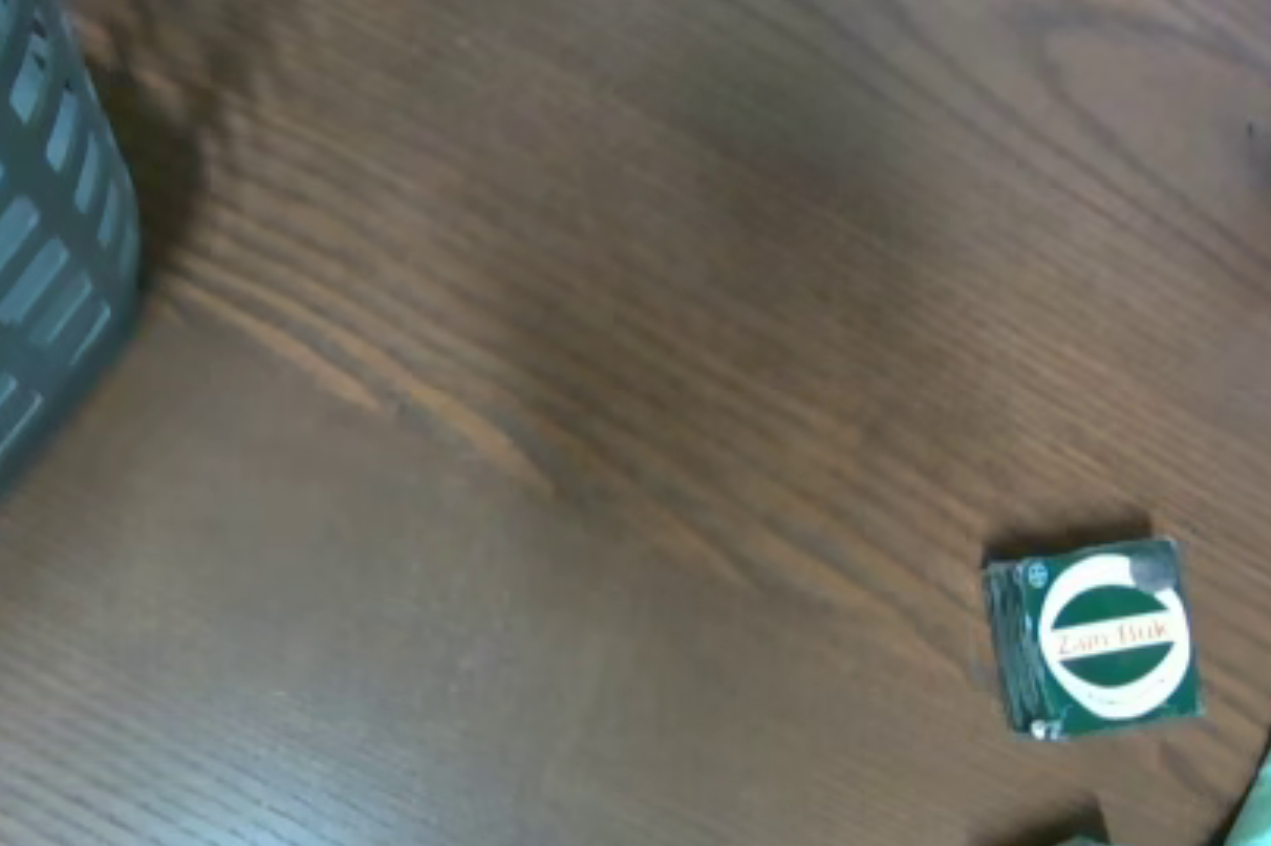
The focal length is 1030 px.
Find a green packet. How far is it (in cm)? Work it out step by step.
Location: (1093, 633)
Opposite edges: (998, 655), (1188, 624)
Apparent size = √((1188 - 998)² + (655 - 624)²) = 193 px
Real size ≈ 6.4 cm
Distance = focal length × real size / apparent size = 1030 × 6.4 / 193 = 34.2 cm
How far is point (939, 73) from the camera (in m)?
0.388
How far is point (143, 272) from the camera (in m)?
0.333
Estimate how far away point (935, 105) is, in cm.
38.6
